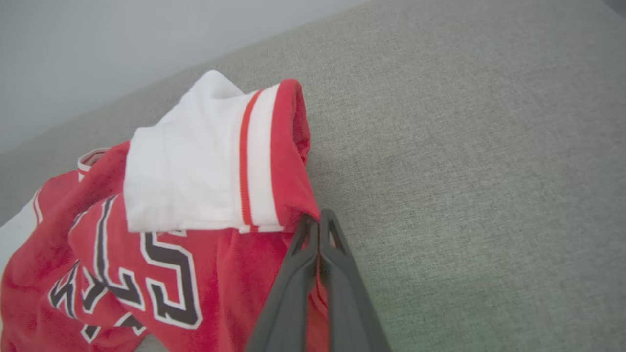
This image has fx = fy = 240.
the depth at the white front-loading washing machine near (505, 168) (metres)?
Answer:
I'd need a view that shows the white front-loading washing machine, and this one doesn't.
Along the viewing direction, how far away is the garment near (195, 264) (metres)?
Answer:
0.114 m
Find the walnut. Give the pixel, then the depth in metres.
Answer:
I'd need a view that shows the walnut, and this one doesn't.
